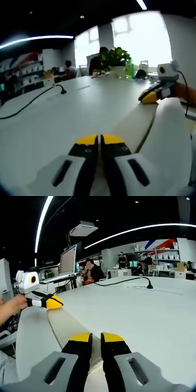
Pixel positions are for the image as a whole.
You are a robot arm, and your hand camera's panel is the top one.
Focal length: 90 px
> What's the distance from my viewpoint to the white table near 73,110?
11.2 inches
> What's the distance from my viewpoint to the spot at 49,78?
98.3 inches
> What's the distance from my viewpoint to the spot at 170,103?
9.7 inches
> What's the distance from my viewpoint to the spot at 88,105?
12.5 inches
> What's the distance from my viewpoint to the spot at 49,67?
164.5 inches
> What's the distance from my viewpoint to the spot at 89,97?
15.6 inches
